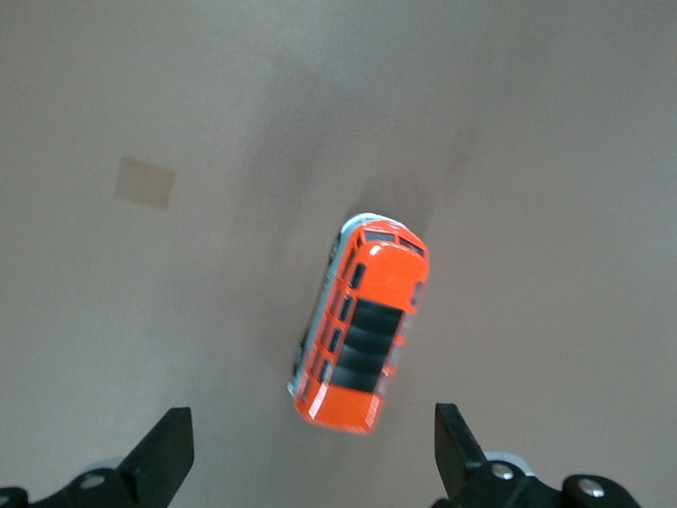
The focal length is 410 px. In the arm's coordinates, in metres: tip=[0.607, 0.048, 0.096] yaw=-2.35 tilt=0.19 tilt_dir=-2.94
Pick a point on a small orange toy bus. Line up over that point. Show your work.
Small orange toy bus: at (346, 357)
Going straight down, the gripper lands at: (300, 325)
Error right in the image ≈ 0.021 m
Error up in the image ≈ -0.002 m
Image right, in the arm's axes = (cos(yaw), sin(yaw)) = (cos(-2.35), sin(-2.35)) = (-0.703, -0.711)
Image up, in the arm's axes = (-sin(yaw), cos(yaw)) = (0.711, -0.703)
Move = error right × image right + error up × image up = 0.021 × (-0.703, -0.711) + (-0.002) × (0.711, -0.703) = (-0.016, -0.014) m
New position = tip + move = (0.607, 0.048) + (-0.016, -0.014) = (0.591, 0.034) m
Distance to move = √((-0.016)² + (-0.014)²) = 0.021 m
Lined up before moving (within 0.02 m)? 0.021 ≥ 0.02, so no
